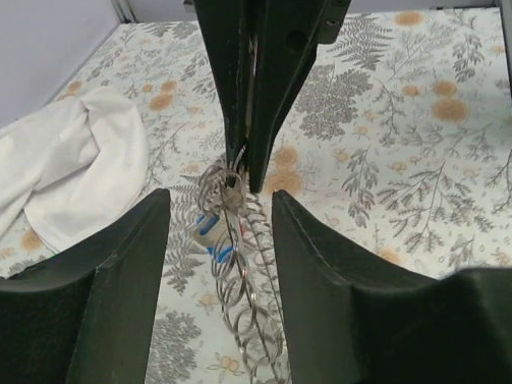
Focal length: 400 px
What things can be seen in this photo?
There are black gripper fingers, a looped metal wire object, a black forked object, a white cloth, a small blue and yellow item and a patterned table covering.
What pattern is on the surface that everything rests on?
It has a print of grey leafy sprigs and orange-tan round blooms on a pale background.
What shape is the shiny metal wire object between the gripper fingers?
It is long and narrow, with many curved loops of wire.
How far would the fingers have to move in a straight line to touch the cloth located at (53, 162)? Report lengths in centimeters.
44.1 cm
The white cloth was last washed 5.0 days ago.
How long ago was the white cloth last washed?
5.0 days ago
